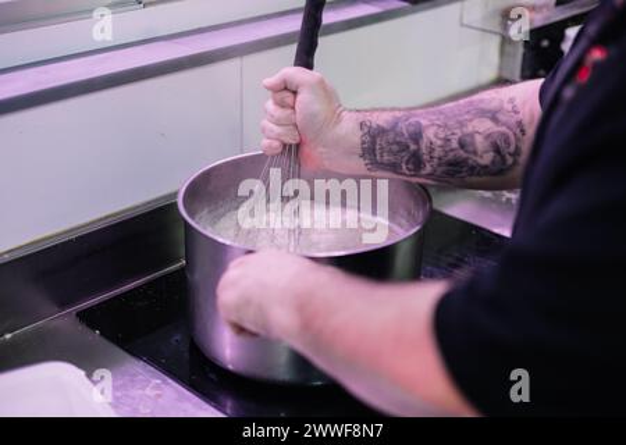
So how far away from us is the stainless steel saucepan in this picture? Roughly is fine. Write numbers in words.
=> One hundred forty-nine centimetres.
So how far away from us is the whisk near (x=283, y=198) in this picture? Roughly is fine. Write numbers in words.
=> One hundred seventy-four centimetres.
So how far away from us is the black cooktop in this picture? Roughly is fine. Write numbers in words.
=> One hundred fifty-seven centimetres.
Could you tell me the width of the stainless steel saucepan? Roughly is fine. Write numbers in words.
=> Twenty-eight centimetres.
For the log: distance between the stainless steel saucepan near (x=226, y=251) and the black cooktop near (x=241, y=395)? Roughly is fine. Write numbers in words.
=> Eighteen centimetres.
